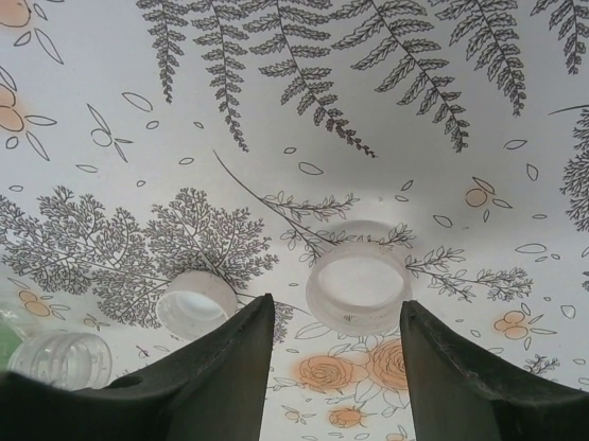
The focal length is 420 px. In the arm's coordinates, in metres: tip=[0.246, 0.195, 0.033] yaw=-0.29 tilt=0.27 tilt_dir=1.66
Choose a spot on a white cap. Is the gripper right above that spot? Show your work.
White cap: pixel (187, 318)
Going straight down, the gripper lands at: (343, 267)
Error right in the picture ≈ -0.068 m
Error up in the picture ≈ -0.028 m
Picture right, in the arm's axes = (cos(yaw), sin(yaw)) = (cos(-0.29), sin(-0.29)) = (0.958, -0.286)
Picture up, in the arm's axes = (-sin(yaw), cos(yaw)) = (0.286, 0.958)
Move = error right × picture right + error up × picture up = -0.068 × (0.958, -0.286) + (-0.028) × (0.286, 0.958) = (-0.073, -0.007) m
New position = tip + move = (0.246, 0.195) + (-0.073, -0.007) = (0.173, 0.188) m
Distance to move = √((-0.073)² + (-0.007)²) = 0.073 m
Lined up (within 0.02 m)? 0.073 ≥ 0.02, so no
